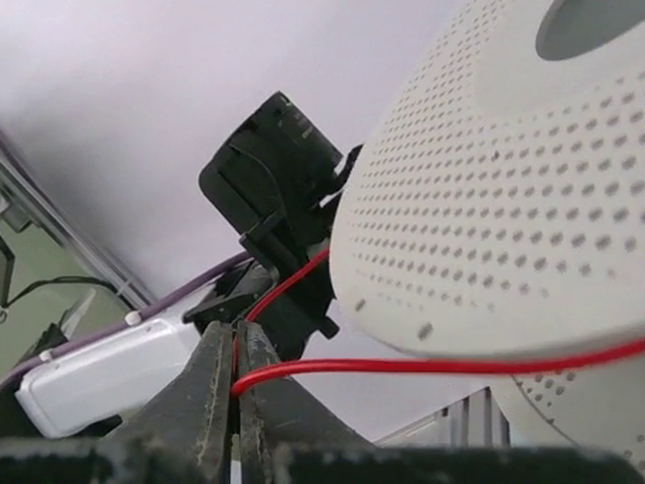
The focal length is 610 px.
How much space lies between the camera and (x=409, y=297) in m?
0.120

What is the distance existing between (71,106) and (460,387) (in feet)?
1.901

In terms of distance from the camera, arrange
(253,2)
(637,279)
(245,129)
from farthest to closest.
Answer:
(253,2)
(245,129)
(637,279)

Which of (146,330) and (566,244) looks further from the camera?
(146,330)

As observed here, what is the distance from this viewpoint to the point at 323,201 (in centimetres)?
34.4

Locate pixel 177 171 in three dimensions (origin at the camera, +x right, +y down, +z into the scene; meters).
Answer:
(-0.175, -0.084, 0.717)

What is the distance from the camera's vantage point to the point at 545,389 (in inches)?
6.51

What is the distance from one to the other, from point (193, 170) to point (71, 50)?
20.0 cm

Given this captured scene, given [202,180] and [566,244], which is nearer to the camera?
[566,244]

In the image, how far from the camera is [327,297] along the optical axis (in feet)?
1.173

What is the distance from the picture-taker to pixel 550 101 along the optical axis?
0.124 meters

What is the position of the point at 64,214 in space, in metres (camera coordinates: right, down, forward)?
(-0.345, -0.037, 0.776)

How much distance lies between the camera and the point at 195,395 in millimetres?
94

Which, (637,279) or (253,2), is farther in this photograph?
(253,2)

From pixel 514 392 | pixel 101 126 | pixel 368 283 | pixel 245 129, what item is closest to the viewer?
pixel 368 283

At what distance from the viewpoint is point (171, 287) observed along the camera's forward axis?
0.788 metres

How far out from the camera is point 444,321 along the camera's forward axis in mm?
106

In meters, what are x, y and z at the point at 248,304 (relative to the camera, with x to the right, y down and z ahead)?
(-0.044, 0.037, 0.354)

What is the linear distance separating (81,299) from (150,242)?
5.49 inches

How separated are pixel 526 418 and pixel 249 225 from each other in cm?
21.7

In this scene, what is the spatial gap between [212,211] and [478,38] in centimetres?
57.1

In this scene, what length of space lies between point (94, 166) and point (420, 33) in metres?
0.417

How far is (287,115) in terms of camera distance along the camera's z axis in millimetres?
335
